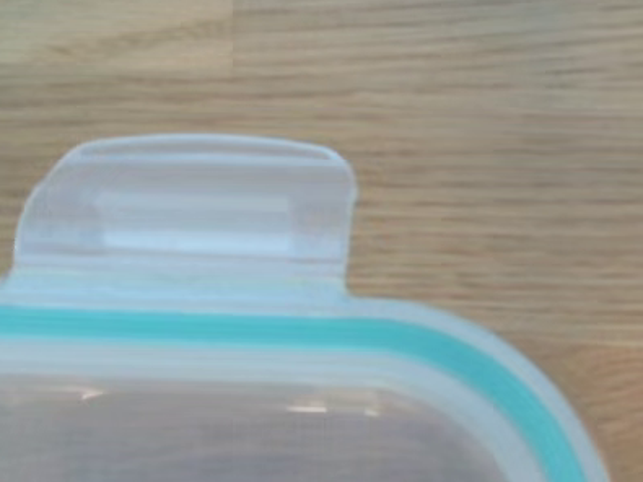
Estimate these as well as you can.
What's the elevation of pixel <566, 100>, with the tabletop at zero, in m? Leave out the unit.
0.000
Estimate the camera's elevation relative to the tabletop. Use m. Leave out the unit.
0.197
